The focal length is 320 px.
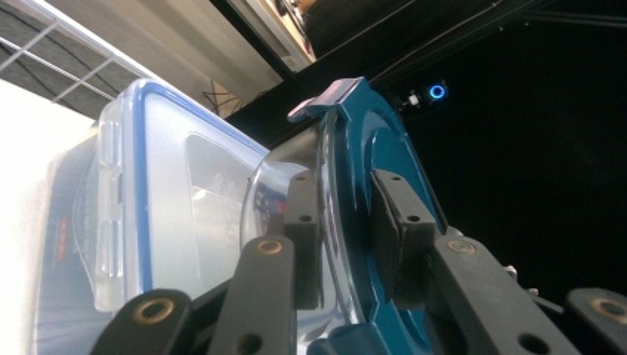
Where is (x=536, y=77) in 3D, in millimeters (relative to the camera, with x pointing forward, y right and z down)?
(1164, 813, -366)

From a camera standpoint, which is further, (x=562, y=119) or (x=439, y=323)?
(x=562, y=119)

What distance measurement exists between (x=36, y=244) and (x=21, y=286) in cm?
1.8

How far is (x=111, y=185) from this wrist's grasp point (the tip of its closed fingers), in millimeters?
86

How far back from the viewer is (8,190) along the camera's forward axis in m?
0.141

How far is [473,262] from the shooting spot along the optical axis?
0.066 meters

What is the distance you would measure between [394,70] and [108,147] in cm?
128.1

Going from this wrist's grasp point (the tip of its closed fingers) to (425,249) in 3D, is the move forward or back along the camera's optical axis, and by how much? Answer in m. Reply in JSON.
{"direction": "back", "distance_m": 0.037}

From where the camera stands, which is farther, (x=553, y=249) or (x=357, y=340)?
(x=553, y=249)

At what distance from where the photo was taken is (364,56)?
1247mm

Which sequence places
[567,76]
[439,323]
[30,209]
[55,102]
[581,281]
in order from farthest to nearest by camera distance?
[567,76]
[581,281]
[55,102]
[30,209]
[439,323]

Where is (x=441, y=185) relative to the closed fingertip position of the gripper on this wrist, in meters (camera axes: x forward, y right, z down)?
(1.137, 0.488, 0.023)

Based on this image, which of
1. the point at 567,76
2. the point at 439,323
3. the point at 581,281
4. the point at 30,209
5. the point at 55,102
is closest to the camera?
the point at 439,323

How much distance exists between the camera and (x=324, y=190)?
0.300 ft

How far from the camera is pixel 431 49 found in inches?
48.46

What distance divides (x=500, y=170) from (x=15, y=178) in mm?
1308

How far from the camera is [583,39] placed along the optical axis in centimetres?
111.5

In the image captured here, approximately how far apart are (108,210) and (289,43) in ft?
4.973

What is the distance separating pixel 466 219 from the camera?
118.5cm

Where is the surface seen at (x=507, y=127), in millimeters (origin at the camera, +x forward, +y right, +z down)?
(1179, 717, -184)

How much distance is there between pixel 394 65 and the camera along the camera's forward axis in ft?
4.191

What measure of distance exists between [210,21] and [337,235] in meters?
1.486

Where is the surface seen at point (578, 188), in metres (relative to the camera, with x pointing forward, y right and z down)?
(1.048, 0.873, 0.036)

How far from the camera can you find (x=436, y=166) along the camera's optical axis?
127.2 cm

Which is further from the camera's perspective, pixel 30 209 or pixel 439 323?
pixel 30 209

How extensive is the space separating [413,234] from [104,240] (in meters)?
0.102

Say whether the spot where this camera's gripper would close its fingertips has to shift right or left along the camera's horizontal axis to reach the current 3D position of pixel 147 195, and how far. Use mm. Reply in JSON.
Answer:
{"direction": "left", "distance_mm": 74}
